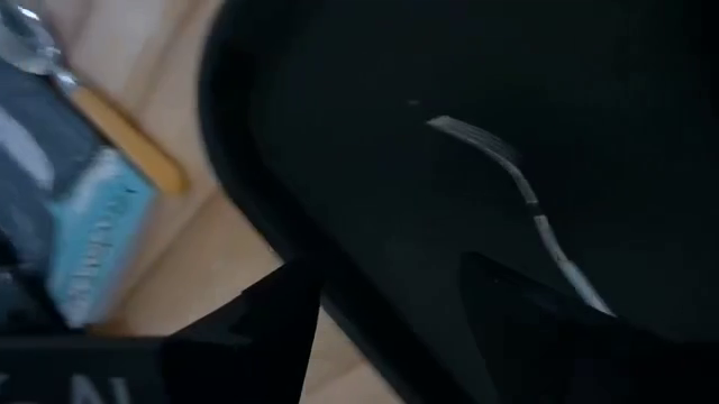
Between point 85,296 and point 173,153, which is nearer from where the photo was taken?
point 173,153

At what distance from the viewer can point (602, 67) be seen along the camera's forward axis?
13.3cm

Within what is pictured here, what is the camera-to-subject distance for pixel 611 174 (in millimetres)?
140

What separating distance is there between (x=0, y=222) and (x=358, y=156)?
321 mm

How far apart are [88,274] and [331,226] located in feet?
0.69

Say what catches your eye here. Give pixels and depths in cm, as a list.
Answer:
- spoon [125, 135]: 22.6 cm

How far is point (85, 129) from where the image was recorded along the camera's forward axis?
235mm

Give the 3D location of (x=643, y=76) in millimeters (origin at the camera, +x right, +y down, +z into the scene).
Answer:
(101, -46, 130)

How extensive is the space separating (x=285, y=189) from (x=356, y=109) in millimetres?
58

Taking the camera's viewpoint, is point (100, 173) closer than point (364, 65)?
No

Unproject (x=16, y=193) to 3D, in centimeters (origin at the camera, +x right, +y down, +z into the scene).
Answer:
(-26.8, -0.9, 27.9)

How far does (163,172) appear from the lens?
8.88 inches

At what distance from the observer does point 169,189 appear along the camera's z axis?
0.744ft

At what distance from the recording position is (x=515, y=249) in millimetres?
161

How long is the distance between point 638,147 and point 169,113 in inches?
9.24

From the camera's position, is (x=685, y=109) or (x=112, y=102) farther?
(x=112, y=102)

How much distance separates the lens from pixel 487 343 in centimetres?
8.8

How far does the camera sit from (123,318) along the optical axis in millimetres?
279
